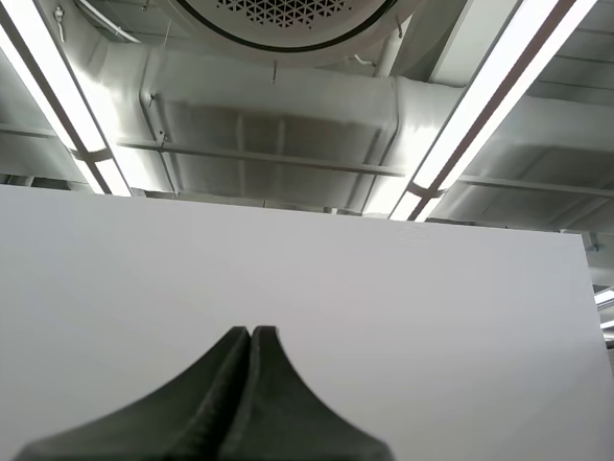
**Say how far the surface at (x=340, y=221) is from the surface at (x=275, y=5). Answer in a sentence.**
The vector from the surface at (x=340, y=221) to the surface at (x=275, y=5) has a length of 1.1 m.

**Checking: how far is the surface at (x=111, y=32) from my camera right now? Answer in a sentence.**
Relative to the camera, the surface at (x=111, y=32) sits at a depth of 2.1 m.

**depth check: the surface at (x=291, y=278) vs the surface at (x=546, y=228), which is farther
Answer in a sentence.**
In this photo, of the surface at (x=291, y=278) and the surface at (x=546, y=228), the more distant one is the surface at (x=546, y=228).

